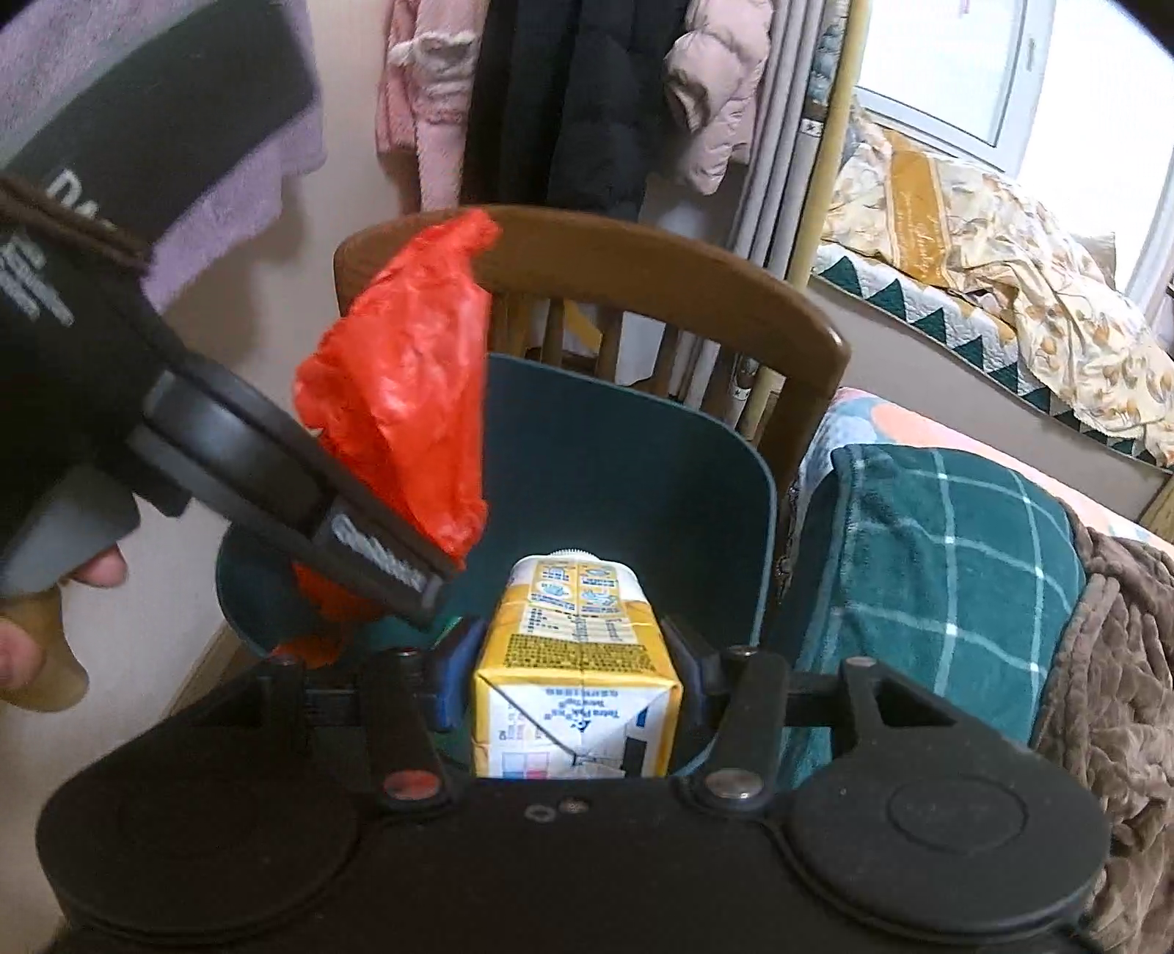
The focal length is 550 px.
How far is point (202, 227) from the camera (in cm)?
43.2
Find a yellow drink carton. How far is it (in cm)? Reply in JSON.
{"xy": [577, 674], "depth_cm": 9.4}
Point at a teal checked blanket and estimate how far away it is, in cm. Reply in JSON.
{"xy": [932, 573], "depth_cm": 40.2}
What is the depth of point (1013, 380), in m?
1.161
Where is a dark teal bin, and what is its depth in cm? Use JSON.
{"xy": [630, 456], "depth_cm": 34.3}
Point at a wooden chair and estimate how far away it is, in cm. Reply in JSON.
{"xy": [660, 279], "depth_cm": 42.8}
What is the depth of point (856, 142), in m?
1.218
